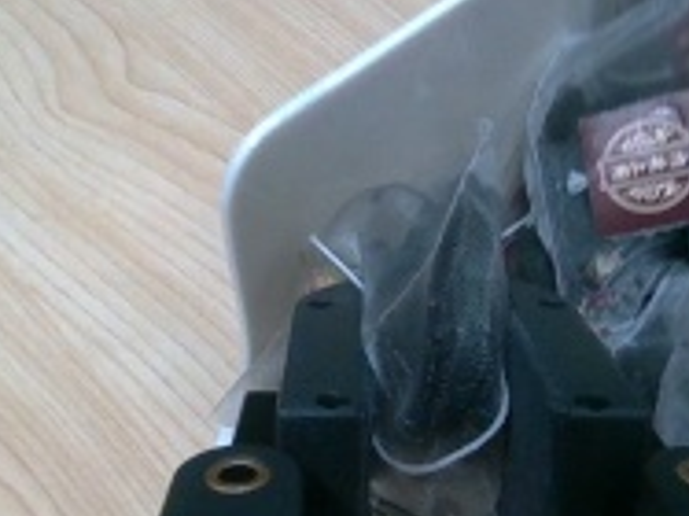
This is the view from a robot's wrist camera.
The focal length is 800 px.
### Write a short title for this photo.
Gripper with a clear plastic packet

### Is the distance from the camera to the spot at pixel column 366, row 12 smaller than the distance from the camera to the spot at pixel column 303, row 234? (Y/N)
N

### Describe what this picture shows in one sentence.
A black gripper has a clear plastic packet with dark contents between its jaws, over a pale container with more plastic-wrapped items on a light wood-grain surface.

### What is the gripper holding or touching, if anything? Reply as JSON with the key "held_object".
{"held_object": "clear plastic packet with dark contents"}

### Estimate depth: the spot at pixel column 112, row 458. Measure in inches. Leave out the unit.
7.6

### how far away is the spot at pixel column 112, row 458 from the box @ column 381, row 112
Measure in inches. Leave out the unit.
4.8

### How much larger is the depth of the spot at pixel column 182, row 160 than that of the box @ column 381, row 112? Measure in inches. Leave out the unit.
5.7

